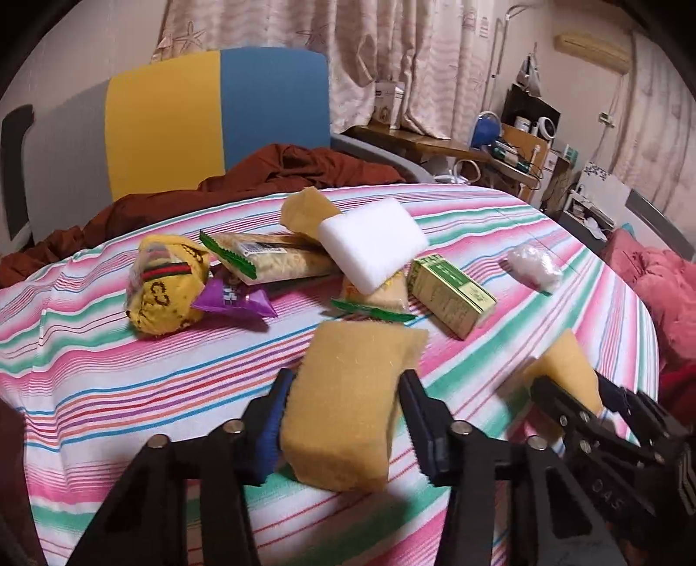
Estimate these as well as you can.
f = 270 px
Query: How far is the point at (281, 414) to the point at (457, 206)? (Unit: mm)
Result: approximately 424 mm
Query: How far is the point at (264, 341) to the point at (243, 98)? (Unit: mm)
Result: approximately 817 mm
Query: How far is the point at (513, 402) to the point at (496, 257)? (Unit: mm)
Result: approximately 203 mm
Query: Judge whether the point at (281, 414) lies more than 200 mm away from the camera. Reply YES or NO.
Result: NO
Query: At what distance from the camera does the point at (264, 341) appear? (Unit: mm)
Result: approximately 166 mm
